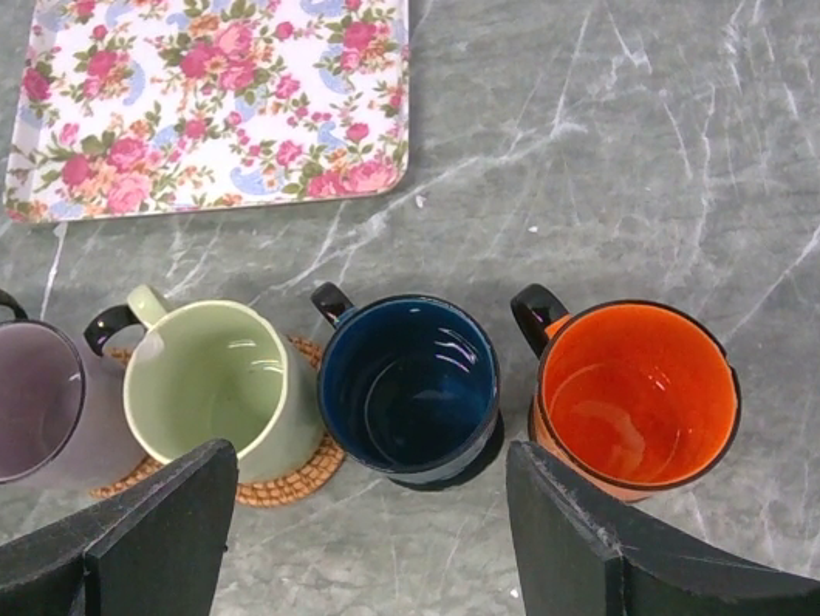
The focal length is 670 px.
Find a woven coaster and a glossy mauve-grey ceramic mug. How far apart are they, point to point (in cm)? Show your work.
Woven coaster: pixel (271, 494), depth ≈ 40.5 cm
Glossy mauve-grey ceramic mug: pixel (34, 432), depth ≈ 41.5 cm
Offset in the image plane ≈ 15.4 cm
Depth offset = 41.5 − 40.5 = 1.0 cm
Distance = √(offset in the image plane² + depth offset²) = √(15.4² + 1.0²) = 15.4 cm
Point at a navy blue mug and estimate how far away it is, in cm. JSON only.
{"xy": [409, 386], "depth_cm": 40.6}
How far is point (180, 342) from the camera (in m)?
0.36
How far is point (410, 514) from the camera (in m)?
0.40
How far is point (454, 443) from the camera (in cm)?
39.4
